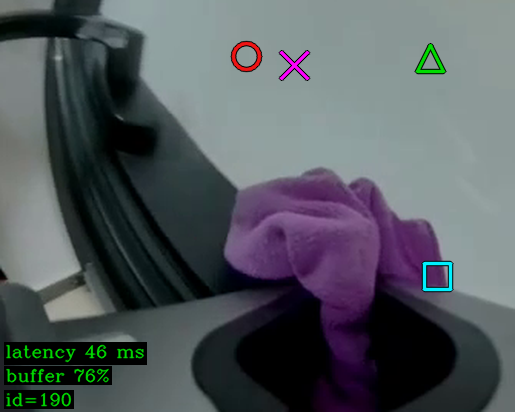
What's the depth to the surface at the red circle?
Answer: It's roughly 14.1 cm from the lens.
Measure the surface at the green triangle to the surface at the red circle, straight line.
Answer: approx 11.6 cm
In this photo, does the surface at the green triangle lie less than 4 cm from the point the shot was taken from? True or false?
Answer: False.
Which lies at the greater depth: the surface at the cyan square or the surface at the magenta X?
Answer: The farther one is the surface at the magenta X.
